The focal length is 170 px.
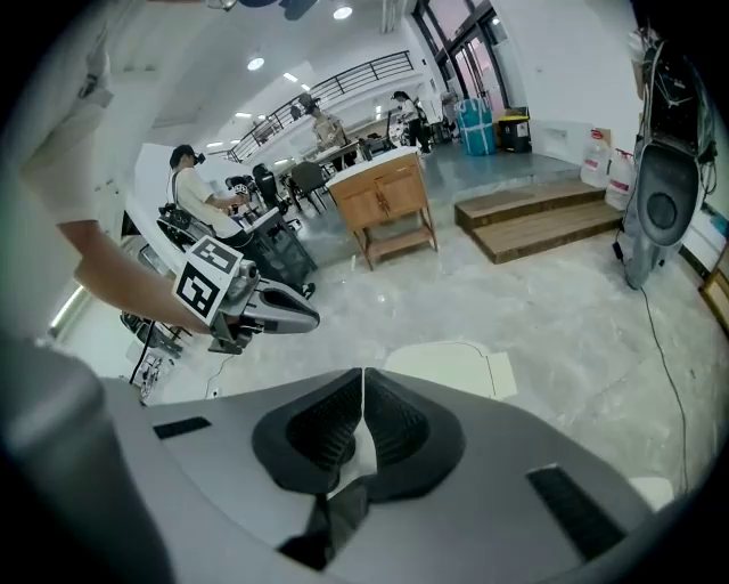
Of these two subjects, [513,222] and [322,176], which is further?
[322,176]

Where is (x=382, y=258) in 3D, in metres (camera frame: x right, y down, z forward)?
(0.135, -0.279, 1.542)

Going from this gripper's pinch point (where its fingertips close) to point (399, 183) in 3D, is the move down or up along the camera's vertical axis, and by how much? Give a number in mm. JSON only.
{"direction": "up", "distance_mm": 708}

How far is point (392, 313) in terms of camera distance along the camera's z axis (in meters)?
1.080

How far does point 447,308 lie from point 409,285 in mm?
320

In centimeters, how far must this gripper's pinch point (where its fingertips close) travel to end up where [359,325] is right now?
102.9

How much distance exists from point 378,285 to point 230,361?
163.6cm

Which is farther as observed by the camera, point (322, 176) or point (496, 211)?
point (322, 176)

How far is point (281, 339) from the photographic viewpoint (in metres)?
1.329

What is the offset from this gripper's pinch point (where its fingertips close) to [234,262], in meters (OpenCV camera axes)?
(-0.169, -0.088, 0.088)

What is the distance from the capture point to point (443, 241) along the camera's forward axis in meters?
1.361

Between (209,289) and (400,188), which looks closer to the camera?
(209,289)

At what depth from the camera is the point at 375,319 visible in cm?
109.4

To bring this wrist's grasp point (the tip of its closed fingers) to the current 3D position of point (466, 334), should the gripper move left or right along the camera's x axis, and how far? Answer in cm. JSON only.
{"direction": "right", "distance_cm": 50.6}

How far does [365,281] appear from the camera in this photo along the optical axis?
4.641 ft

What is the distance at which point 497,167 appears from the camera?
143.8 cm

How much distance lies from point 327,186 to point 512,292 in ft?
4.201

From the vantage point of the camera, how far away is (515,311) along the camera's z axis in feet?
2.418

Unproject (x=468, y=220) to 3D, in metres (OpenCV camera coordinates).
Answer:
(0.784, -0.529, 1.177)

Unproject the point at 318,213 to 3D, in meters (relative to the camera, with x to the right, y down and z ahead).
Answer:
(-0.774, -1.198, 2.575)

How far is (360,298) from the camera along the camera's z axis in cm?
129.0

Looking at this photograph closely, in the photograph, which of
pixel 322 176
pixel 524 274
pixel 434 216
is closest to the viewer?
pixel 524 274

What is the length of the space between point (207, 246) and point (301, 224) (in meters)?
2.694

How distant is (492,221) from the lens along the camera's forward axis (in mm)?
1093

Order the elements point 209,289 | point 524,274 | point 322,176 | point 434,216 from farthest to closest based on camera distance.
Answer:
point 322,176 → point 434,216 → point 524,274 → point 209,289

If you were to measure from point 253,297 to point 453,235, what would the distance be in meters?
1.527

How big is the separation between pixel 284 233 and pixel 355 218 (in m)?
0.831
